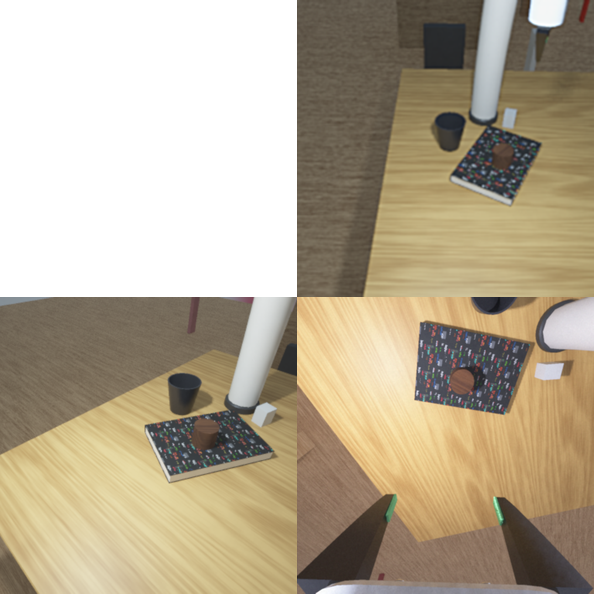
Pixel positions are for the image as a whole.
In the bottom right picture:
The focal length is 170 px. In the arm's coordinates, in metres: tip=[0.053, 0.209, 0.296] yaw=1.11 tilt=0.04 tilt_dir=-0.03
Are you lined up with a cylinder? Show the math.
Cylinder: pixel (461, 381)
Going straight down, the gripper lands at: (445, 395)
Gap right in the picture ~ 0.033 m
Gap up in the picture ~ 0.042 m
Picture right, in the arm's axes = (cos(yaw), sin(yaw)) = (cos(1.11), sin(1.11)) = (0.445, 0.896)
Picture up, in the arm's axes = (-sin(yaw), cos(yaw)) = (-0.896, 0.445)
Move = gap right * picture right + gap up * picture up = 0.033 * (0.445, 0.896) + 0.042 * (-0.896, 0.445) = (-0.023, 0.048) m
Target = tip + move = (0.053, 0.209) + (-0.023, 0.048) = (0.030, 0.257) m
Distance to move = sqrt((-0.023)**2 + 0.048**2) = 0.053 m
Lined up (within 0.02 m)? 0.053 >= 0.02, so no
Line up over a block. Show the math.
Block: pixel (548, 370)
Going straight down, the gripper lands at: (445, 395)
Gap right in the picture ~ 0.222 m
Gap up in the picture ~ 0.064 m
Picture right, in the arm's axes = (cos(yaw), sin(yaw)) = (cos(1.11), sin(1.11)) = (0.445, 0.896)
Picture up, in the arm's axes = (-sin(yaw), cos(yaw)) = (-0.896, 0.445)
Move = gap right * picture right + gap up * picture up = 0.222 * (0.445, 0.896) + 0.064 * (-0.896, 0.445) = (0.041, 0.227) m
Target = tip + move = (0.053, 0.209) + (0.041, 0.227) = (0.094, 0.436) m
Distance to move = sqrt(0.041**2 + 0.227**2) = 0.231 m
Already lined up (within 0.02 m)? 0.231 >= 0.02, so no
